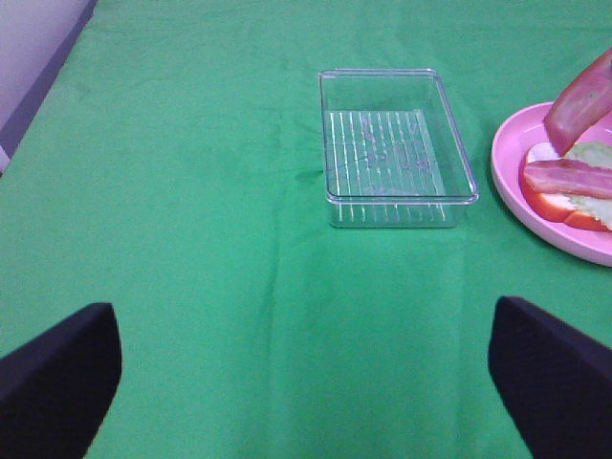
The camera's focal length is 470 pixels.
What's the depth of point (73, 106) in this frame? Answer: approximately 547 millimetres
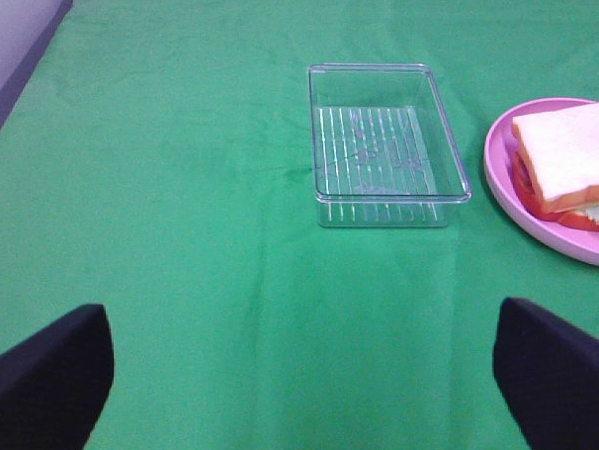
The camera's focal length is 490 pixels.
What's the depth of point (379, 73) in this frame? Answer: approximately 525 millimetres
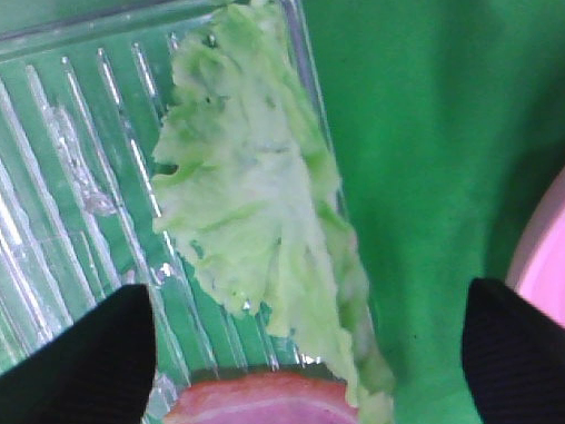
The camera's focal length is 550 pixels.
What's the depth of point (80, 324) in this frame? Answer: approximately 101 millimetres
